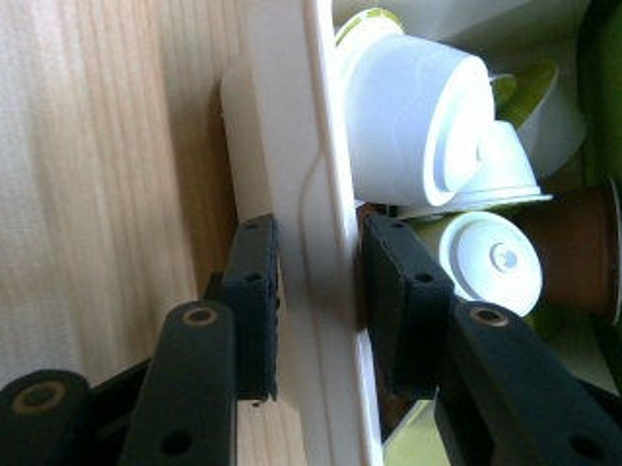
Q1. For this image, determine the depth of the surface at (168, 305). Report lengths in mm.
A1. 127

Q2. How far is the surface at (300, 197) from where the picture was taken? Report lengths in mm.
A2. 89

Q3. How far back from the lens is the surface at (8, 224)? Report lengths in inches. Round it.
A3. 3

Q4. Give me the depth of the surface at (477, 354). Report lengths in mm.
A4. 62

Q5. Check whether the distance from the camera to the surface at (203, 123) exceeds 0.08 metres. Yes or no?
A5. yes

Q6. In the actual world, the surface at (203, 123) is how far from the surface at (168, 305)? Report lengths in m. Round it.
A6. 0.06

